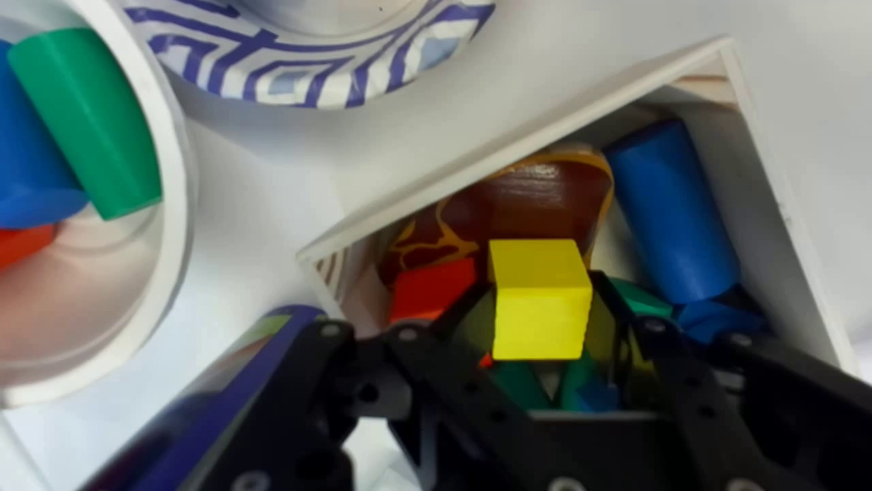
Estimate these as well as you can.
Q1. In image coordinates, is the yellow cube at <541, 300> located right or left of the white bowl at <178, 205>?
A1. right

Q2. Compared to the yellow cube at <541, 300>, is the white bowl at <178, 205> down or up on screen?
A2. up

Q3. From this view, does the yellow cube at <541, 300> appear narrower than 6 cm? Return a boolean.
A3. true

